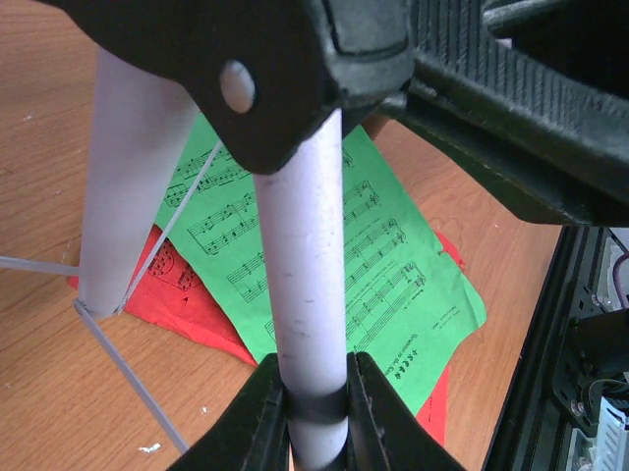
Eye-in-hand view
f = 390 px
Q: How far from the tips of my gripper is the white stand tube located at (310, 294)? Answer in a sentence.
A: The straight-line distance between the gripper tips and the white stand tube located at (310, 294) is 0.045 metres.
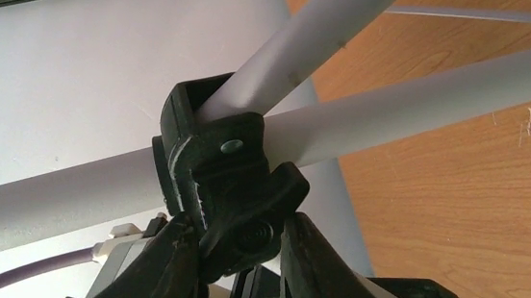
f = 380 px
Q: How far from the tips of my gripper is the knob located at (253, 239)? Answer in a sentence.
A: The straight-line distance between the gripper tips and the knob located at (253, 239) is 0.008 metres.
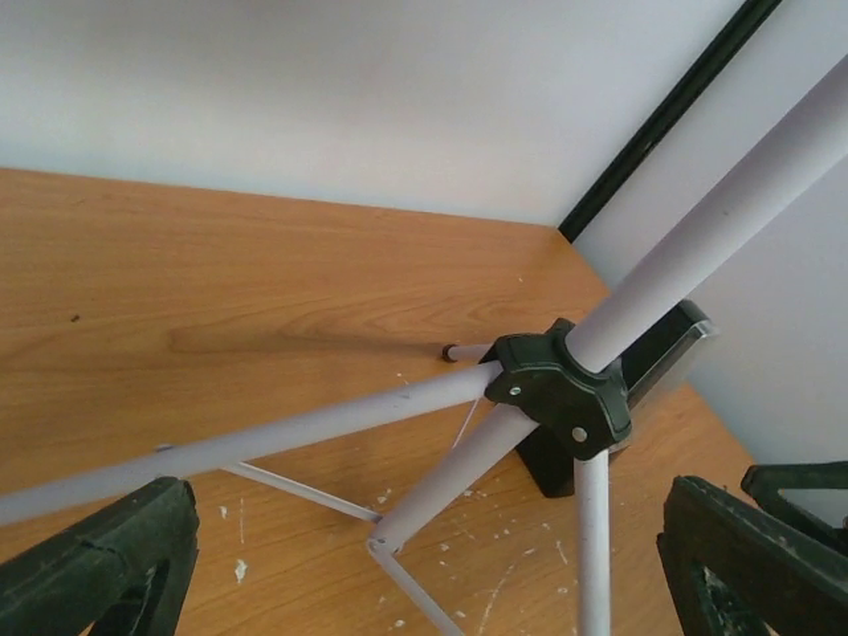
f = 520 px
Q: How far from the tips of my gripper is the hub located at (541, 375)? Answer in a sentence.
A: The straight-line distance between the gripper tips and the hub located at (541, 375) is 0.108 metres.
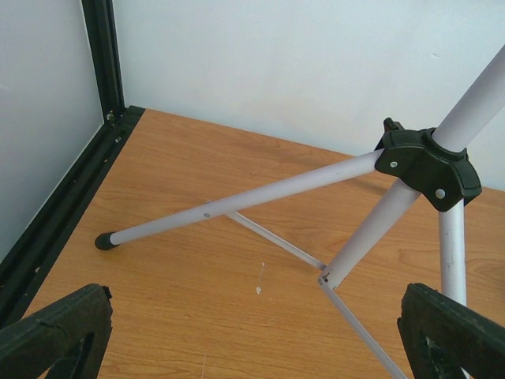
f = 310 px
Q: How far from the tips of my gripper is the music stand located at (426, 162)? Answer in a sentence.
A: The straight-line distance between the gripper tips and the music stand located at (426, 162) is 0.145 metres.
